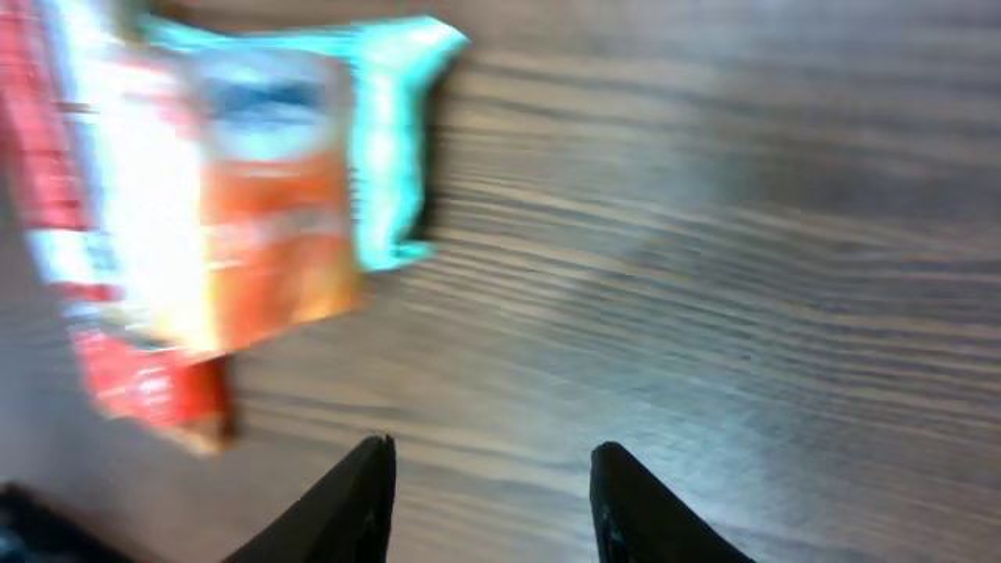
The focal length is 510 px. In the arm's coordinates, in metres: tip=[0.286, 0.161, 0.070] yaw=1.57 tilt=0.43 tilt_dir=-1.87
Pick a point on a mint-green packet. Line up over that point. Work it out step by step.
Mint-green packet: at (398, 52)
Going straight down, the gripper lands at: (594, 321)
Offset right in the picture ≈ -0.056 m
Offset up in the picture ≈ 0.079 m
Picture right, in the arm's axes = (cos(yaw), sin(yaw)) = (cos(1.57), sin(1.57)) = (0.001, 1.000)
Picture up, in the arm's axes = (-sin(yaw), cos(yaw)) = (-1.000, 0.001)
Move = offset right · picture right + offset up · picture up = -0.056 · (0.001, 1.000) + 0.079 · (-1.000, 0.001) = (-0.079, -0.056) m
Goal = tip + move = (0.286, 0.161) + (-0.079, -0.056) = (0.207, 0.105) m
Length of the move = √((-0.079)² + (-0.056)²) = 0.097 m
Lined up to begin with (within 0.02 m)? 0.097 ≥ 0.02, so no
